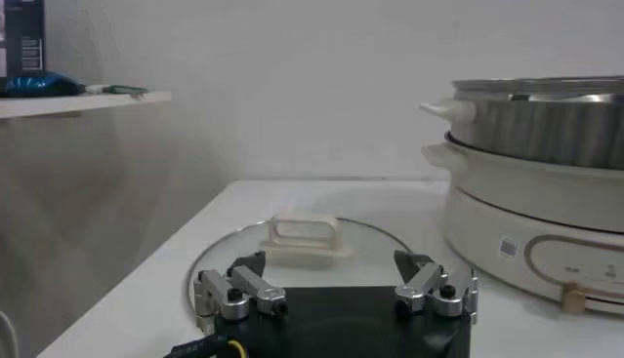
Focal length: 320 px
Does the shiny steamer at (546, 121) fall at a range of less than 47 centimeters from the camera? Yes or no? yes
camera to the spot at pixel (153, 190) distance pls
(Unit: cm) I'd estimate 82.4 centimeters.
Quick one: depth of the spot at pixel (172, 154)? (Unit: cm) The depth is 78.8 centimeters.
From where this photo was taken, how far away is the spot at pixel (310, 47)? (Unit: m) 0.679 meters or so.
